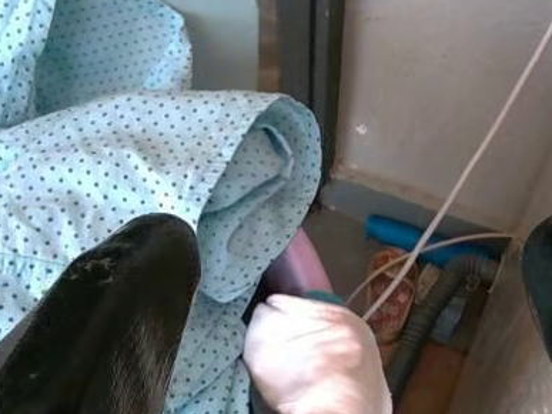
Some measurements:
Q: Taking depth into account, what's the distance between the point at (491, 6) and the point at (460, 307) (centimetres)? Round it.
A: approx. 45 centimetres
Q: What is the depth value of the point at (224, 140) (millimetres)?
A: approx. 269 millimetres
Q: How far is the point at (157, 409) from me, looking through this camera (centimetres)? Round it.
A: approx. 9 centimetres
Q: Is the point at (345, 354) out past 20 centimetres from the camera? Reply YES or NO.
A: YES
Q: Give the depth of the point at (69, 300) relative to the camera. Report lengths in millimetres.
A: approx. 71 millimetres
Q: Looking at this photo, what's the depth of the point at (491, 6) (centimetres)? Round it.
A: approx. 69 centimetres
